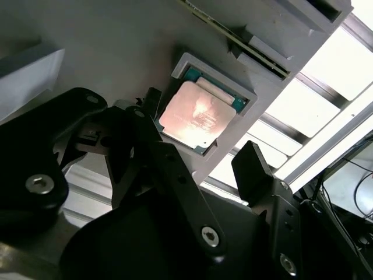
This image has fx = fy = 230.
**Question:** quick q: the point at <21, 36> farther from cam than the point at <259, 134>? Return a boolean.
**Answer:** False

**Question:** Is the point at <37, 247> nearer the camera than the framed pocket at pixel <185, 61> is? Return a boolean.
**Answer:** True

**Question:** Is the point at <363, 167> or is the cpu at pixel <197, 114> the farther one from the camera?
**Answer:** The point at <363, 167>.

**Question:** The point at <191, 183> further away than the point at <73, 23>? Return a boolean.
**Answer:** False

